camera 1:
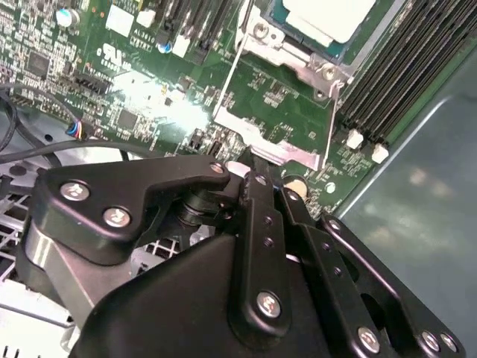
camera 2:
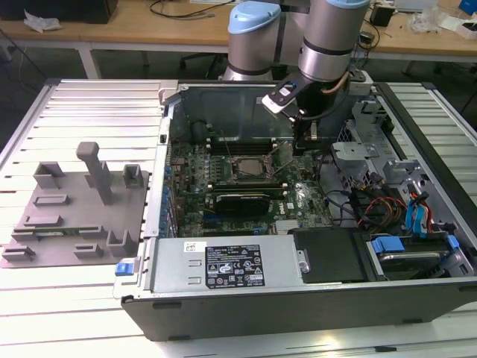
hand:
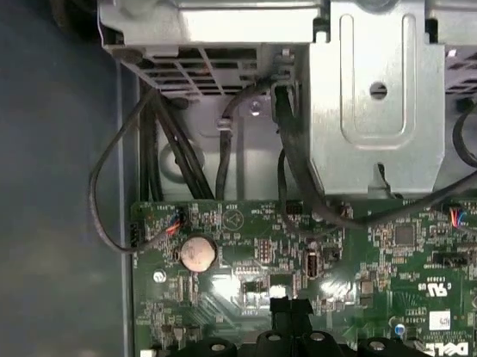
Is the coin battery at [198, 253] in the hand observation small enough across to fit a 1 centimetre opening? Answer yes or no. no
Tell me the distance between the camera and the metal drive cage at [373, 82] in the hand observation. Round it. approx. 12 centimetres
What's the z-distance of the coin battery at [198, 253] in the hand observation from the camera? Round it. approx. 20 centimetres
